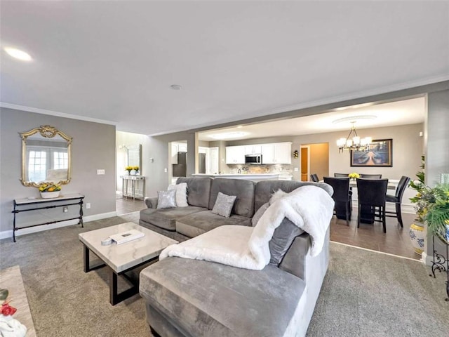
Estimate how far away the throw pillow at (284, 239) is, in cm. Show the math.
Endpoints: (297, 226), (269, 262)
Actual size ~ 34.2 cm
Size in pixels = sqrt((297 - 269)**2 + (262 - 226)**2) = 46 px
Focal length ~ 190 px
Distance = focal length * actual size / size in pixels = 190 * 34.2 / 46 = 141.3 cm
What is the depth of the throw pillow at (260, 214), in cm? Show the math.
Endpoints: (268, 202), (251, 225)
Actual size ~ 34.2 cm
Size in pixels = sqrt((268 - 251)**2 + (225 - 202)**2) = 29 px
Distance = focal length * actual size / size in pixels = 190 * 34.2 / 29 = 224.1 cm
